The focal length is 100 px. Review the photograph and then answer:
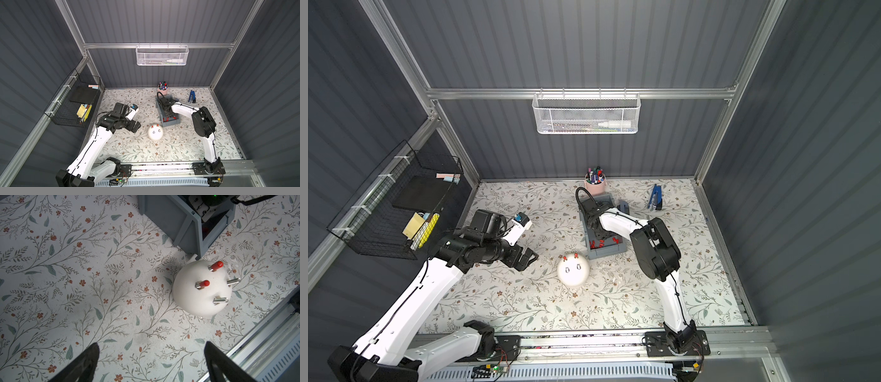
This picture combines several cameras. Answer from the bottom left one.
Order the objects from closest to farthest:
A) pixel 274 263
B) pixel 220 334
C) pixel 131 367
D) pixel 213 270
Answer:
pixel 213 270, pixel 131 367, pixel 220 334, pixel 274 263

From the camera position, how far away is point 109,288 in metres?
0.292

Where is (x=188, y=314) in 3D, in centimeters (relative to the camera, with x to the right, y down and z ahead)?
(10.6, 7.0, 29.6)

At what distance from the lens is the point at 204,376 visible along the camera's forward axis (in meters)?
0.277

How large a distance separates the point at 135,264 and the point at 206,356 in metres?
0.263

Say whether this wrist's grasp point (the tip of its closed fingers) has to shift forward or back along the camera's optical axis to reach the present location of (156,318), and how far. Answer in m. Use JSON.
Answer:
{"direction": "forward", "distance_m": 0.194}

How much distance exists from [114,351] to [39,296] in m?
0.241

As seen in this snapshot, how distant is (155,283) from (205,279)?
0.138 m

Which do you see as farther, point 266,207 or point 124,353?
point 266,207

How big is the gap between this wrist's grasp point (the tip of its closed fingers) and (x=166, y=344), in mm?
212

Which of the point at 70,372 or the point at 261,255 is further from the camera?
the point at 261,255

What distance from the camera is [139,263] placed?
0.307m

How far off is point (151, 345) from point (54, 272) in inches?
12.77

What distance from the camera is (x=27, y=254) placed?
291 millimetres

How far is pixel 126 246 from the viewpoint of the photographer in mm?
311

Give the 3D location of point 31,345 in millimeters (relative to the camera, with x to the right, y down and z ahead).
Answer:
(-296, 133, 262)

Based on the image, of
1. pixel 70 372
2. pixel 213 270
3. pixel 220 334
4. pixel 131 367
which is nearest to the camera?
pixel 70 372

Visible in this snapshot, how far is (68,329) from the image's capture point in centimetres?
27.2

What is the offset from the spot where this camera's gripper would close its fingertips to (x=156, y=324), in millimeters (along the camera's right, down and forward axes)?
(17, 43, 192)

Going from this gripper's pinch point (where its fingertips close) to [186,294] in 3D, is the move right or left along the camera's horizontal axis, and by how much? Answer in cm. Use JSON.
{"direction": "right", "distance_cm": 7.2}

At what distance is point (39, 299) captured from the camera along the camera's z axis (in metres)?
0.277

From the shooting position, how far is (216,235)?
0.283 m

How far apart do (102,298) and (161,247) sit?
0.716ft

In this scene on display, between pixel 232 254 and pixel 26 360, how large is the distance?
62.5 cm

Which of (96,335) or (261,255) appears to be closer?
(96,335)

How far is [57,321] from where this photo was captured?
0.896ft

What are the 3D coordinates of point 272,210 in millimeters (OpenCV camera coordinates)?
(418, -249, 359)
